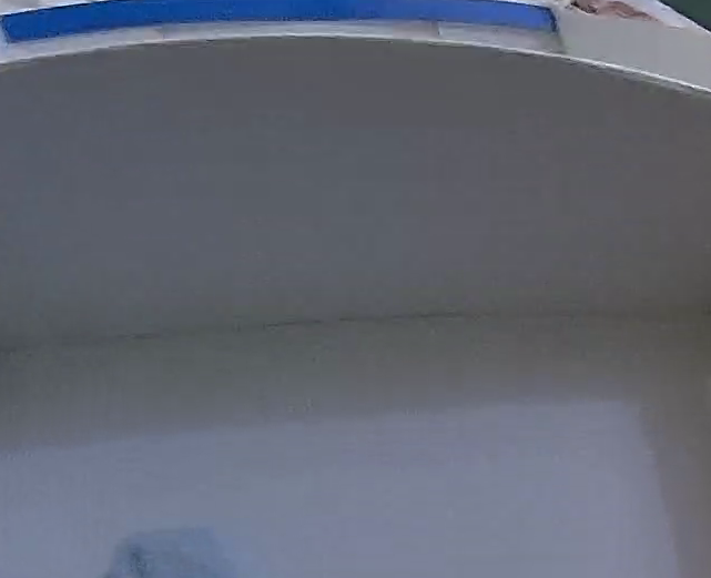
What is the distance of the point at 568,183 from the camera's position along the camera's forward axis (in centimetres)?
21.7

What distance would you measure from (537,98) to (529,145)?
0.018 metres

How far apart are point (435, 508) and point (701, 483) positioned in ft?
0.407

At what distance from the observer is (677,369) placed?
0.282m

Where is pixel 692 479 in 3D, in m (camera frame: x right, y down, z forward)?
(0.144, 0.067, 0.254)

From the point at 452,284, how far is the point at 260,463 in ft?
0.315

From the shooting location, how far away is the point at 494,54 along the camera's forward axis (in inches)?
6.73

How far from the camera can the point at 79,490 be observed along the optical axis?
0.665ft

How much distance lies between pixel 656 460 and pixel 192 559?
0.623 feet

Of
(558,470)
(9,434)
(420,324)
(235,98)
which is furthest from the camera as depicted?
(420,324)

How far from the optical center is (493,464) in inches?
9.34

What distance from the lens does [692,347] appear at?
0.958 feet

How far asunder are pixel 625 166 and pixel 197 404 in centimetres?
16.7

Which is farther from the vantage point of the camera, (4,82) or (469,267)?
(469,267)

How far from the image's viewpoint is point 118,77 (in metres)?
0.151

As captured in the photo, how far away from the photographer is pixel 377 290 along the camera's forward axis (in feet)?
0.812

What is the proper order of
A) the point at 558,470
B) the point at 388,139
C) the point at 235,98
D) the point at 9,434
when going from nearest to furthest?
1. the point at 235,98
2. the point at 388,139
3. the point at 9,434
4. the point at 558,470

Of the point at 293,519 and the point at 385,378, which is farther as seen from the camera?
the point at 385,378

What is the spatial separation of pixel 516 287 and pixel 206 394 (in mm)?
124

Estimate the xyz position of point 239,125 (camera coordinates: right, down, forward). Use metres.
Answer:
(-0.028, -0.043, 0.173)

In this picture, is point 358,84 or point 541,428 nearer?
point 358,84

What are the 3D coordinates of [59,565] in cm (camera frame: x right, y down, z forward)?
(-9.3, 8.6, 18.8)

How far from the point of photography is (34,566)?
185mm
